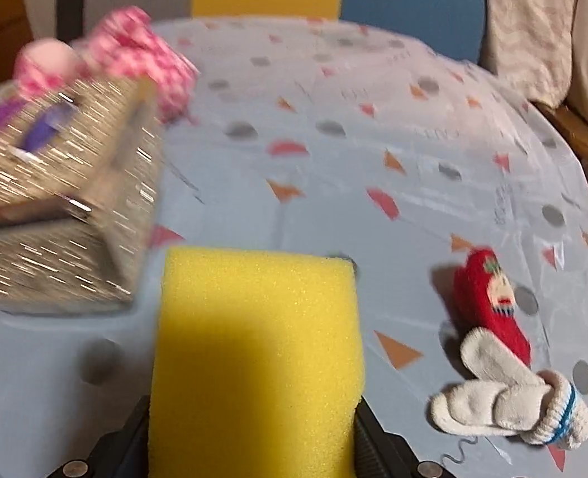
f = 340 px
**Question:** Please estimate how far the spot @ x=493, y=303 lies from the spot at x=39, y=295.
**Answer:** From the spot @ x=493, y=303 to the spot at x=39, y=295 it is 299 mm.

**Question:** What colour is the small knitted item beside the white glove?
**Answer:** The small knitted item is mostly red.

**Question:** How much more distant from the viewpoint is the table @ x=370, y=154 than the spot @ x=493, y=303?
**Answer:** With the spot @ x=493, y=303 set to zero depth, the table @ x=370, y=154 sits at 142 mm.

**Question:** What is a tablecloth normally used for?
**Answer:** Covering and protecting a table.

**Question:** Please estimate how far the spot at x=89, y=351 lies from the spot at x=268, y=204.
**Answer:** The actual distance between the spot at x=89, y=351 and the spot at x=268, y=204 is close to 177 mm.

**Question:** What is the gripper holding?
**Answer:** The gripper is holding a yellow sponge-like block.

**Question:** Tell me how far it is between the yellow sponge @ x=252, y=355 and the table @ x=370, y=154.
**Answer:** The distance from the yellow sponge @ x=252, y=355 to the table @ x=370, y=154 is 296 mm.

